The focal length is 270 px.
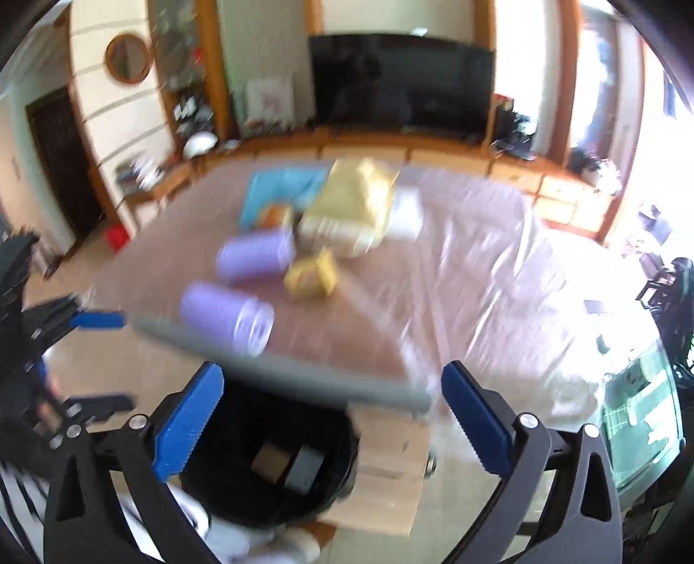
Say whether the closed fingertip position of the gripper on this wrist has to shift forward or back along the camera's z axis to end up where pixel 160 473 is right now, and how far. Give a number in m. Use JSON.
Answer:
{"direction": "back", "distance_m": 0.080}

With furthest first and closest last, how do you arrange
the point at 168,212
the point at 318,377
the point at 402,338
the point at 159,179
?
the point at 159,179, the point at 168,212, the point at 402,338, the point at 318,377

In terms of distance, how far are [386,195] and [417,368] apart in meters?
0.20

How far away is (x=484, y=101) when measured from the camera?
1.24m

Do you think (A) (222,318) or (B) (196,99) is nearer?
(A) (222,318)

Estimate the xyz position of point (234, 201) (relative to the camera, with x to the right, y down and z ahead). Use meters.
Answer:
(-0.174, -0.159, 0.423)

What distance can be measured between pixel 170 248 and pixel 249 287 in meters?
0.18

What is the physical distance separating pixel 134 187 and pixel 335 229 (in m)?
1.88

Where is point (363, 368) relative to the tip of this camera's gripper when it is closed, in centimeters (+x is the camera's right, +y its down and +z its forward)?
(2.2, 2.5, 7.9)

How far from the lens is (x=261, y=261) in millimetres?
256

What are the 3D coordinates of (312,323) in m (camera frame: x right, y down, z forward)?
(-0.021, 0.028, 0.243)

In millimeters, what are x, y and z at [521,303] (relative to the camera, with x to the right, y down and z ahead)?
(203, 12, 239)

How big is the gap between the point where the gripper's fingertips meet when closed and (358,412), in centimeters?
7.7

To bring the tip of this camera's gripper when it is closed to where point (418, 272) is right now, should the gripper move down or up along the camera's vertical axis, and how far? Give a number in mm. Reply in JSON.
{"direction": "up", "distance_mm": 58}

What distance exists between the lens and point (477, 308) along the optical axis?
0.24 m

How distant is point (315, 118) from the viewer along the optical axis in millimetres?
1578

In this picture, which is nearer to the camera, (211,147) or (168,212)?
(168,212)

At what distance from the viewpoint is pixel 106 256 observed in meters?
1.81

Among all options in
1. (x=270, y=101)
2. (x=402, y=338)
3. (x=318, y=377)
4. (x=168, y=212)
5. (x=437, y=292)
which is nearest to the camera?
(x=318, y=377)

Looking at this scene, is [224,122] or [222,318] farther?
[224,122]

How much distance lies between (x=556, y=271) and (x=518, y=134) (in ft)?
5.91

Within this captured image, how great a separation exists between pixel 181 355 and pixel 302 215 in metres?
0.21

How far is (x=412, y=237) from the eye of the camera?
32.0 centimetres

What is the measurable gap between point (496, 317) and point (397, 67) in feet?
5.86

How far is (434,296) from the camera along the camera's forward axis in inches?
10.02

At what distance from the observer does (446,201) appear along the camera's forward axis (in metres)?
0.38

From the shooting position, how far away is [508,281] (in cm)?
26.1
